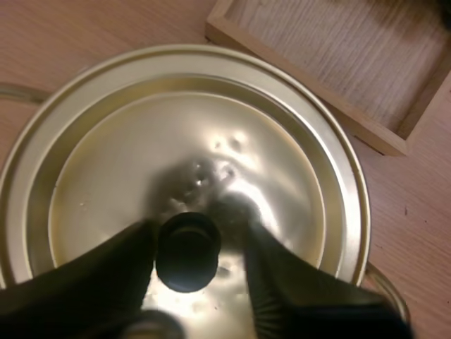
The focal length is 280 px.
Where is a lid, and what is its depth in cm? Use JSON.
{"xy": [163, 132], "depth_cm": 13.2}
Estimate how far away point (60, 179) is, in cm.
12.4
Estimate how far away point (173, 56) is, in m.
0.116
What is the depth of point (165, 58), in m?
0.116
